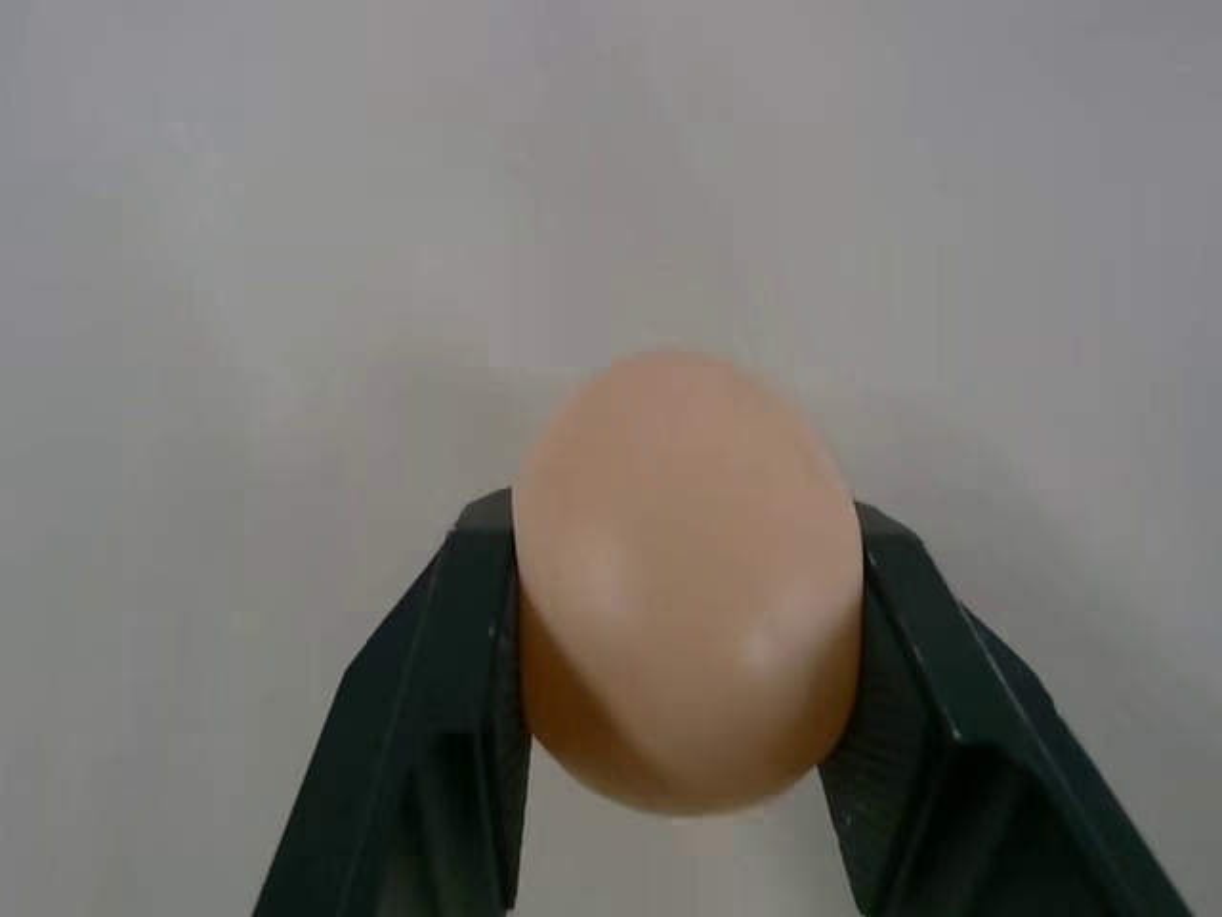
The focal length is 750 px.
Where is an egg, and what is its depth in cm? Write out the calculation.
Position in the image: (690, 535)
Opposite edges: (521, 592), (862, 573)
Apparent span = sqrt((862 - 521)^2 + (592 - 573)^2) = 342 px
True span ≈ 3.2 cm
Depth = focal length * true span / apparent span = 750 * 3.2 / 342 = 7.0 cm
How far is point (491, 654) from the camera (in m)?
0.062
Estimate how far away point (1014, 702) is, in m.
0.061
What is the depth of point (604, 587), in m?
0.067
